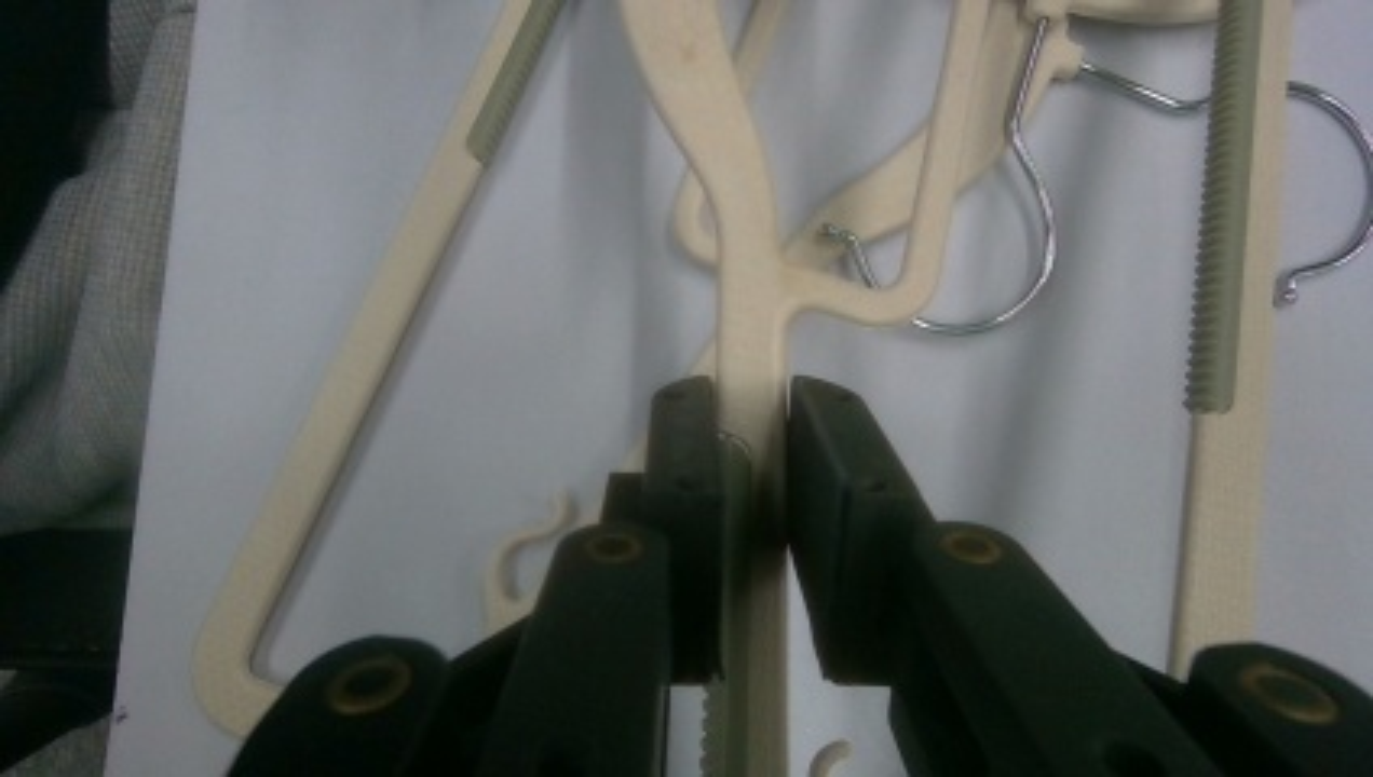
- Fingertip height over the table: 1.8 inches
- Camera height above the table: 6.2 inches
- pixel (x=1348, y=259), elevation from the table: 0.0 inches
